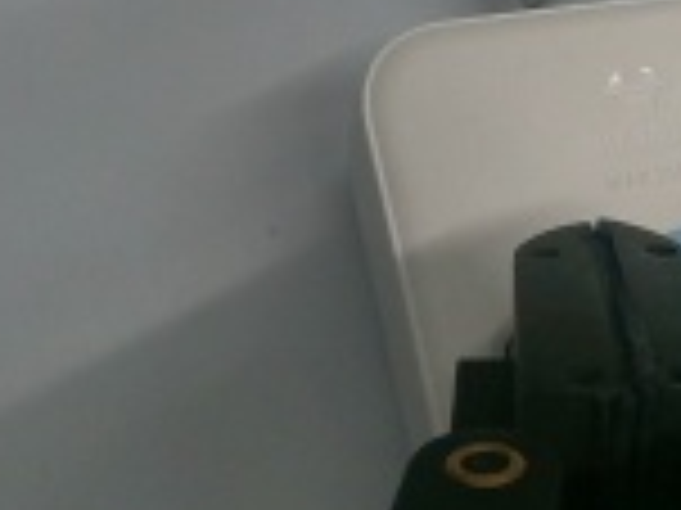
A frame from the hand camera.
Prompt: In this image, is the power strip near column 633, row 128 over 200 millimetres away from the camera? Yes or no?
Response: No.

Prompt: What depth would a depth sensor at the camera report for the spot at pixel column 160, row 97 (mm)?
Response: Roughly 150 millimetres.

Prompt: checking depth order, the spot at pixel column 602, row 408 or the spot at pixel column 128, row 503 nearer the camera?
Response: The spot at pixel column 602, row 408, I think.

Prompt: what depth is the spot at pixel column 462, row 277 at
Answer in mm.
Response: Maybe 113 millimetres.

